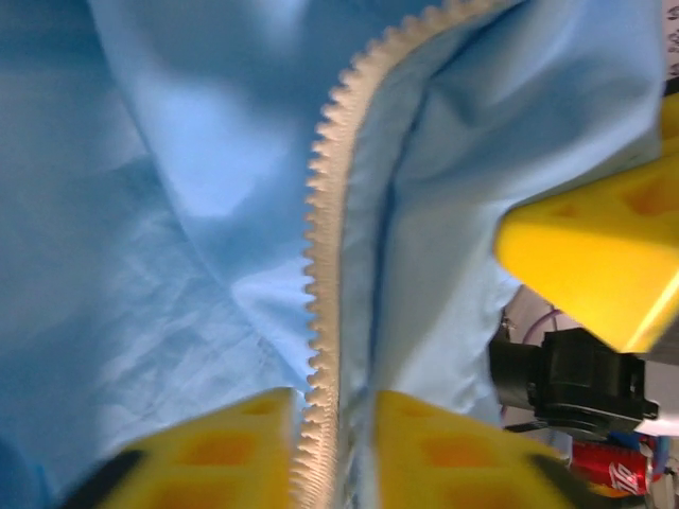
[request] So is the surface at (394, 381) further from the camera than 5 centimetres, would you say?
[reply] yes
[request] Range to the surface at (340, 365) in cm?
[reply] 8.6
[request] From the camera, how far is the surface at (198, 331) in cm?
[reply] 20.4
